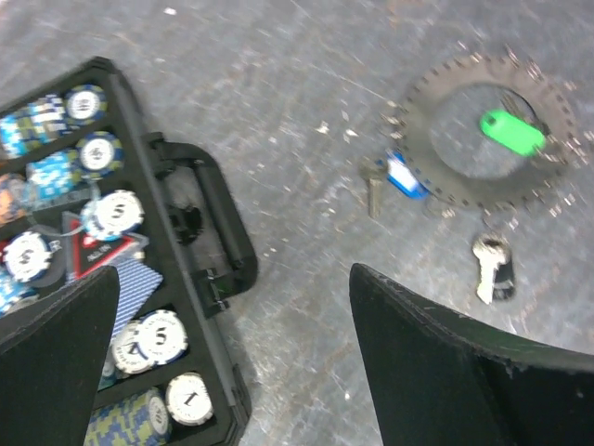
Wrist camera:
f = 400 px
Q: The green key — real length?
1: 5.1 cm 2: 7.8 cm 3: 18.3 cm 4: 11.9 cm
A: 1
